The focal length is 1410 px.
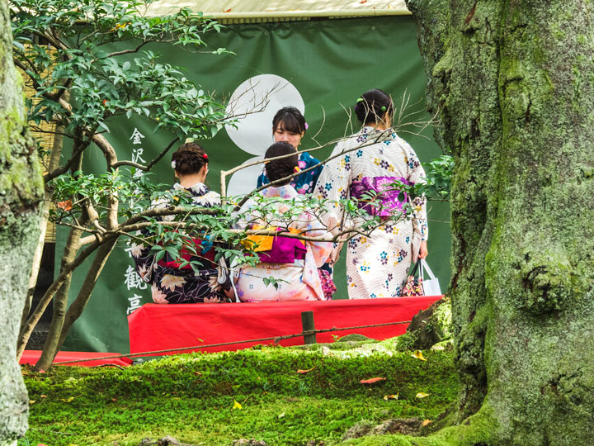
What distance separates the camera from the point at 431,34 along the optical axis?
7215mm

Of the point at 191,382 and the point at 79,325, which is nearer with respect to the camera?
the point at 191,382

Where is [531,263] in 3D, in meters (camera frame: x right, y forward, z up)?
(0.66, 3.93, -0.11)

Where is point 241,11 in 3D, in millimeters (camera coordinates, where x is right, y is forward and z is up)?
(-585, 14789, 2213)

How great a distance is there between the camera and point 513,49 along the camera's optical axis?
4.32m

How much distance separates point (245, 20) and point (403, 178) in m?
4.28

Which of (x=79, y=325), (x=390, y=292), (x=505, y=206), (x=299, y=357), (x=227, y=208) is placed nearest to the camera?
(x=505, y=206)

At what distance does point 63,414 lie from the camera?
711cm

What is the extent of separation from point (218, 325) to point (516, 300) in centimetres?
685

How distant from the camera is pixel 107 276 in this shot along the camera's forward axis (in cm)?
1518

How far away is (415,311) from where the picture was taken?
36.1 feet

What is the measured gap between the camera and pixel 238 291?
38.1 ft

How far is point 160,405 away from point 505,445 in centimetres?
358

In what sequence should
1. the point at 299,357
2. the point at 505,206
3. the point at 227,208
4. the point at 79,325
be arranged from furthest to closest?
the point at 79,325
the point at 299,357
the point at 227,208
the point at 505,206

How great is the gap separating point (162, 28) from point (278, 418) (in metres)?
2.45

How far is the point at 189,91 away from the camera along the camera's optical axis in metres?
7.44

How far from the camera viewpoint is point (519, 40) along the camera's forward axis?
4.29 m

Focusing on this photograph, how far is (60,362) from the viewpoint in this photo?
9.97 meters

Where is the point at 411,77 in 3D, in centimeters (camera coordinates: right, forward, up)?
(123, 1518, 157)

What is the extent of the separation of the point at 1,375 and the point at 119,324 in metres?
12.8

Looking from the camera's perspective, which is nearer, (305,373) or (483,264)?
(483,264)

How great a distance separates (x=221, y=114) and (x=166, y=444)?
112 inches
